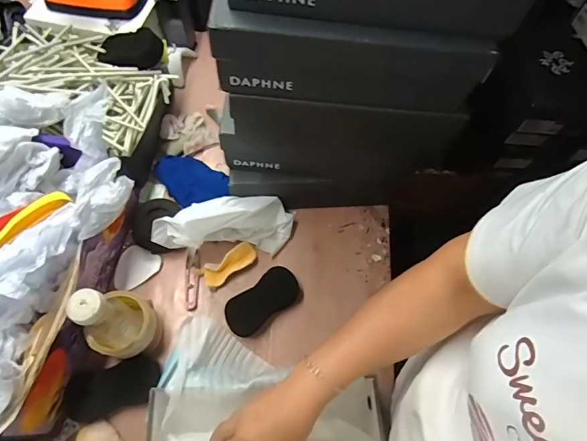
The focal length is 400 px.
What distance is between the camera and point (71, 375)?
559 millimetres

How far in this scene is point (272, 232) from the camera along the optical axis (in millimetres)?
691

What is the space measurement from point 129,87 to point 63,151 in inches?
7.09

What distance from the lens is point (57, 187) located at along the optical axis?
1.975ft

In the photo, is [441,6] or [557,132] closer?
[441,6]

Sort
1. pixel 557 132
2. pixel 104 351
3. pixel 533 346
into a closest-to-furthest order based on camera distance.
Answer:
1. pixel 533 346
2. pixel 104 351
3. pixel 557 132

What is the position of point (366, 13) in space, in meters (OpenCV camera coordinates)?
(0.072, -0.205, 0.394)

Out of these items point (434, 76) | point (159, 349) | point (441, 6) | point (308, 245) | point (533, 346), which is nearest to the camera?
point (533, 346)

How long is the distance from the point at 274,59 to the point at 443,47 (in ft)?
0.577

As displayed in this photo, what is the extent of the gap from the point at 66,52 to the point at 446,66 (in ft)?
2.089

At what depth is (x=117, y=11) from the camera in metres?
0.746

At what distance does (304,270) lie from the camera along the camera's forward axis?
669 millimetres

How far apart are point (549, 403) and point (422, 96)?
343 mm

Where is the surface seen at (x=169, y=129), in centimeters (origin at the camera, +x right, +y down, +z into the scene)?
(-24.2, -17.6, 77.3)

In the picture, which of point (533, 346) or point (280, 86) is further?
point (280, 86)

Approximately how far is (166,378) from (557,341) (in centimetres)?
45.5

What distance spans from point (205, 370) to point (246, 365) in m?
0.072

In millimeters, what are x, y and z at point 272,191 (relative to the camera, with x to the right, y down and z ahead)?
(-36, -49, 670)

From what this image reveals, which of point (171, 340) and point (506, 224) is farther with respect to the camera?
point (171, 340)

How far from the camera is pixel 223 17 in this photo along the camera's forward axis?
0.399 m

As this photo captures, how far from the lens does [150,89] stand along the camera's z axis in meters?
0.703

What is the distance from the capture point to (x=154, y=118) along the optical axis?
750 mm

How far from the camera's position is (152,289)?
2.167 ft
